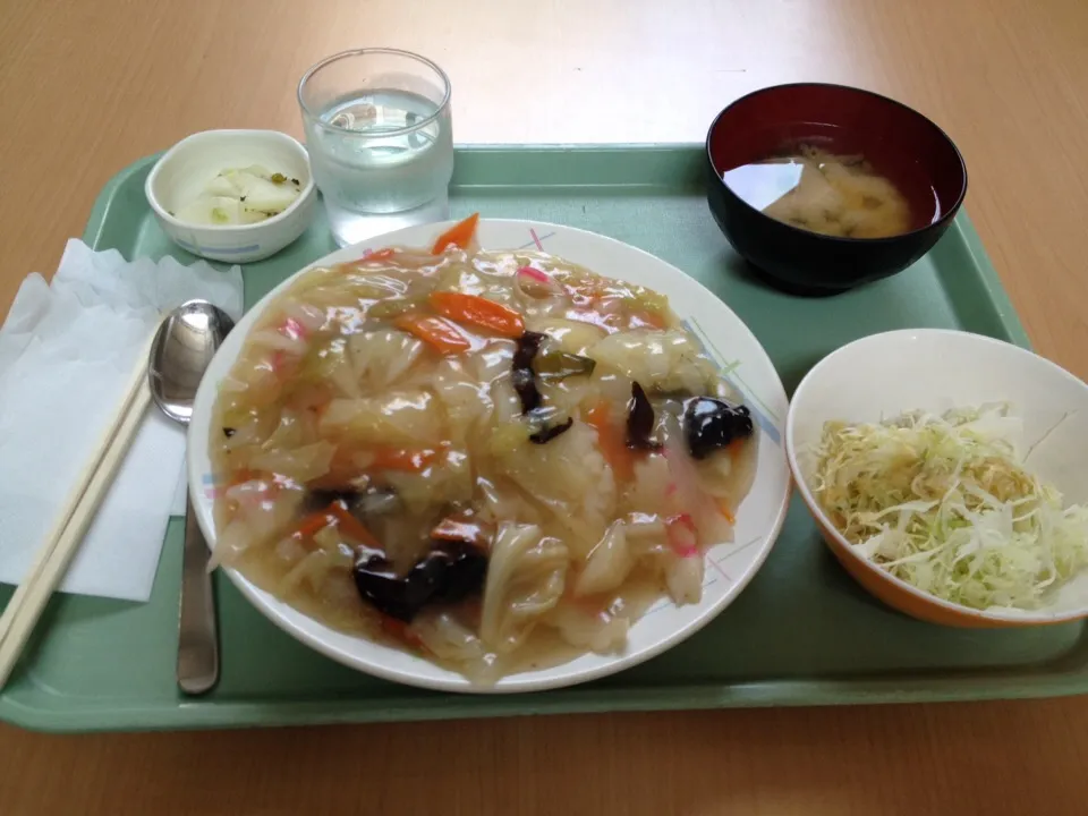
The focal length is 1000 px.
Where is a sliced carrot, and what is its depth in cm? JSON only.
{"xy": [478, 313], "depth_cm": 39.8}
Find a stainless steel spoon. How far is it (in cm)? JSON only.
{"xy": [175, 399], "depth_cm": 42.5}
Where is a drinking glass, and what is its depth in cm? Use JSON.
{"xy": [377, 141], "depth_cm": 46.8}
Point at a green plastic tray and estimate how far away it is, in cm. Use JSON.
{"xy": [706, 670], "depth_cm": 37.3}
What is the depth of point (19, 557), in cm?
38.0
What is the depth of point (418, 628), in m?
0.33
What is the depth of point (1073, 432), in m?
0.40
